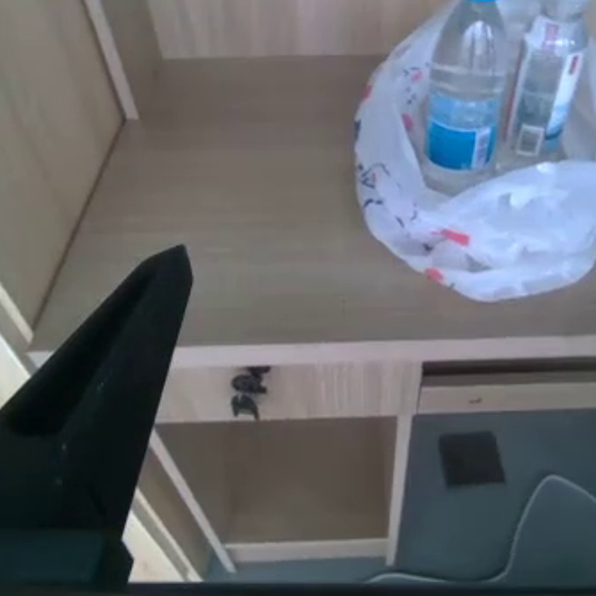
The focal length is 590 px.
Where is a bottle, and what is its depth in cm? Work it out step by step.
Position in the image: (470, 54)
Opposite edges: (431, 75), (504, 82)
Size in the image = √((504 - 431)² + (82 - 75)²) = 73 px
Actual size ≈ 5.9 cm
Depth = focal length × actual size / size in the image = 590 × 5.9 / 73 = 47.7 cm
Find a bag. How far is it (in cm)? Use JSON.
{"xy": [500, 241], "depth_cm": 43.7}
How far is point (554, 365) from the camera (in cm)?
55.8
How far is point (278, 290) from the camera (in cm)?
50.0
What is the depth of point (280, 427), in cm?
99.8
